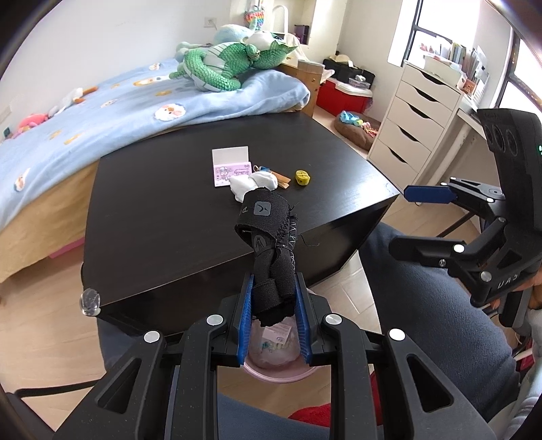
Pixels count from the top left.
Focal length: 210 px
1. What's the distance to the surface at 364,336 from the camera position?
7.0 centimetres.
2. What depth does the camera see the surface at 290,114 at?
54.0 centimetres.
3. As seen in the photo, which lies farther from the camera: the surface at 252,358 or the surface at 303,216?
The surface at 252,358.
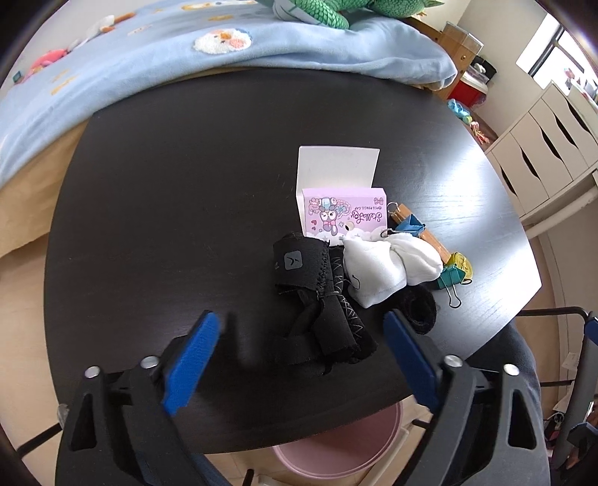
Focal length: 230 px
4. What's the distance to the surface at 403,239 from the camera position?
13.7 centimetres.
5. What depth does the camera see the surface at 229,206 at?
15.9 centimetres.
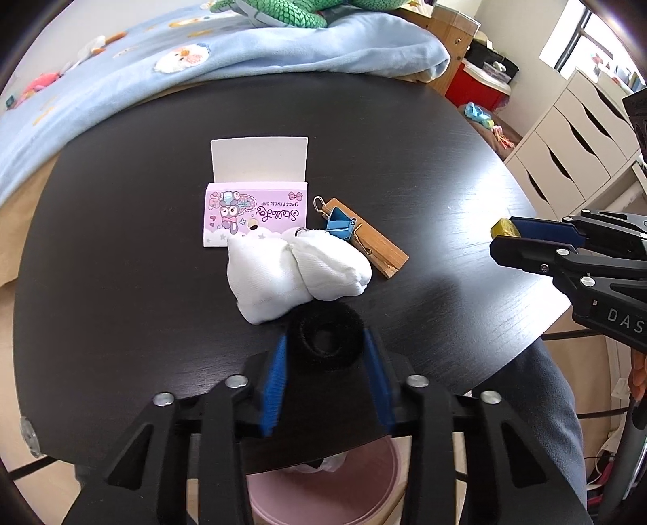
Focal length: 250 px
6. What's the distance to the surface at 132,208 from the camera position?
14.4 centimetres.
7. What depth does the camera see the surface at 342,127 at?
20.6 centimetres.
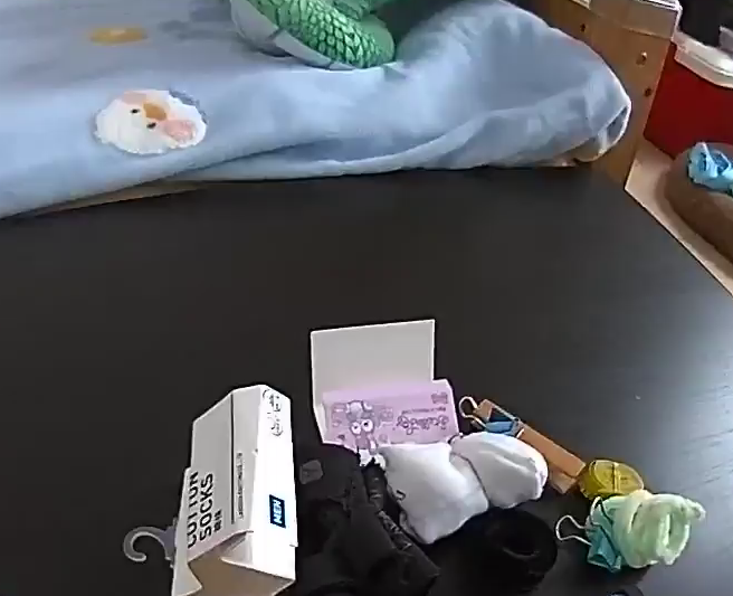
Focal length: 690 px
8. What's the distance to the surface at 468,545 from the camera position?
28.2 centimetres.
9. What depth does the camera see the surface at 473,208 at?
50.9 centimetres.
